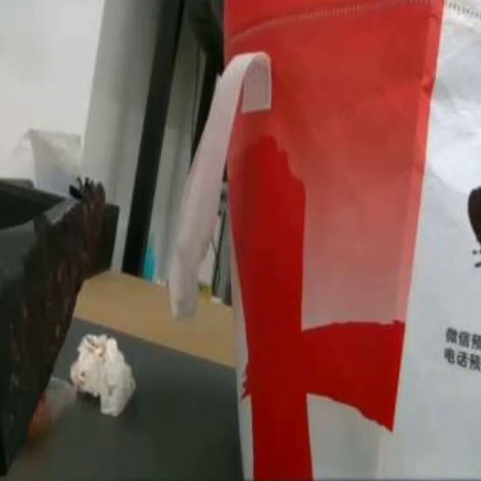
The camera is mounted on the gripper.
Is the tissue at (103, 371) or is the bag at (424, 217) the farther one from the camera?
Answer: tissue
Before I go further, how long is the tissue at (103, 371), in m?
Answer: 0.067
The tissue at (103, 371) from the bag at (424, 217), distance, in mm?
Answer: 342
